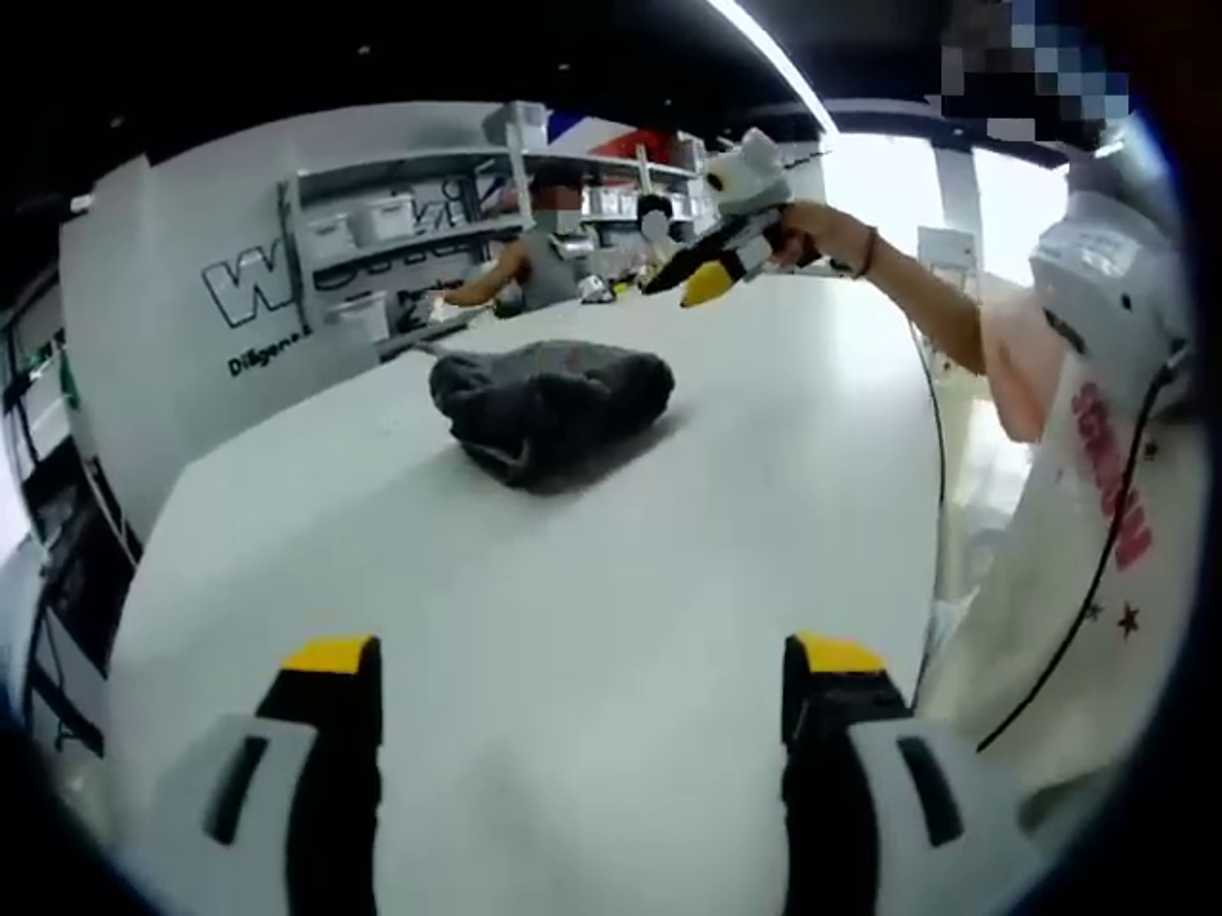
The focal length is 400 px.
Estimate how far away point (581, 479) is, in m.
0.313
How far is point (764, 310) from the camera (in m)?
0.867
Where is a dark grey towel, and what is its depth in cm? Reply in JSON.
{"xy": [531, 409], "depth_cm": 29.4}
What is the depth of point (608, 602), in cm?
20.3
